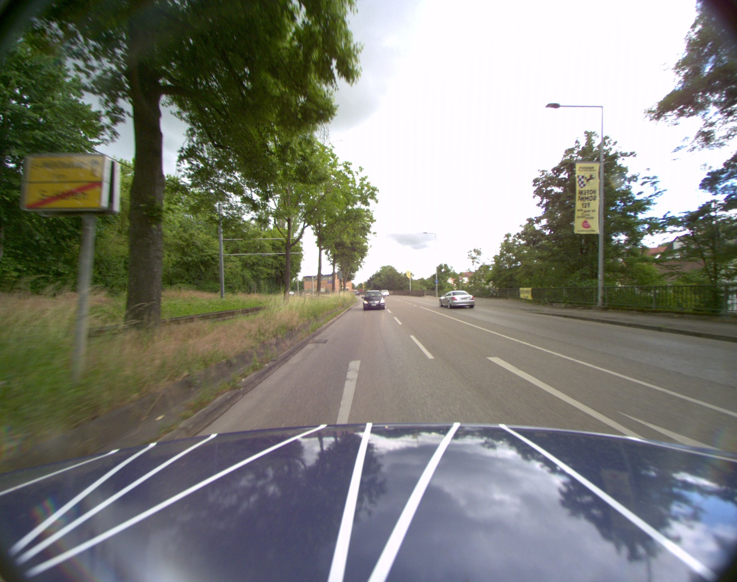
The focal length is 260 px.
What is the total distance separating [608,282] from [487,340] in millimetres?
14005

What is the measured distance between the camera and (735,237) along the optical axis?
11.0m

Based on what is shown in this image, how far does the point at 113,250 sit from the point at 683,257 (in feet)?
111

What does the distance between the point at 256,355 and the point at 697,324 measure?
13839 mm

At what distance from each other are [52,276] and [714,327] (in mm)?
29386

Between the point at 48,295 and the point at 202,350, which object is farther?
the point at 48,295

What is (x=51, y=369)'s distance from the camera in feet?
8.47

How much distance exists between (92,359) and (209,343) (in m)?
2.75

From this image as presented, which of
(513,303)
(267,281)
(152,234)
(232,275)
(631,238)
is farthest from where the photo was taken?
(267,281)

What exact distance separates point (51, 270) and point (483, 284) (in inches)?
1566

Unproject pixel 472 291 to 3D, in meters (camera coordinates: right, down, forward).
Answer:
(14.89, -0.28, 37.48)

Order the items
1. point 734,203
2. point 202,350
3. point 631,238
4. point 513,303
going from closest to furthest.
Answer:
1. point 202,350
2. point 734,203
3. point 631,238
4. point 513,303

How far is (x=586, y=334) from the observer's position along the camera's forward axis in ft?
27.6

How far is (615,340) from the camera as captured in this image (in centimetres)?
747

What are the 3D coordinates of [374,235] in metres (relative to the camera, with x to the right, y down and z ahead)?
(0.44, -5.28, 23.43)

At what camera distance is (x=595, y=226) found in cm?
1328

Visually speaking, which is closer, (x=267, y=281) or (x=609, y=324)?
(x=609, y=324)

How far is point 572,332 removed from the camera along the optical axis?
8.75m

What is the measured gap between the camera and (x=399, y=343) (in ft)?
27.0

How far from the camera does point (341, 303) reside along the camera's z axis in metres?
20.7

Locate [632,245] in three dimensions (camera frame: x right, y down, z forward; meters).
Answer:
(16.13, -2.95, 15.92)

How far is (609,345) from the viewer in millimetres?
6899

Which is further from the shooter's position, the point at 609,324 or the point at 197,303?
the point at 197,303
